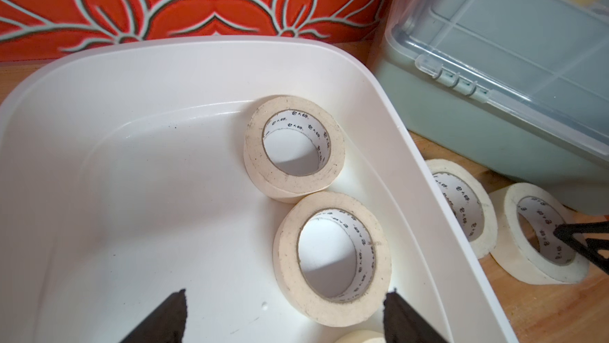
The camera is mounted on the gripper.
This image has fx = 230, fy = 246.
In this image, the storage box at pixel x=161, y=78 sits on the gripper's left.
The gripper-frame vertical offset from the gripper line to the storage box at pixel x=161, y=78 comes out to 61 mm up.
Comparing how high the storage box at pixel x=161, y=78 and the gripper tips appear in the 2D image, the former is higher.
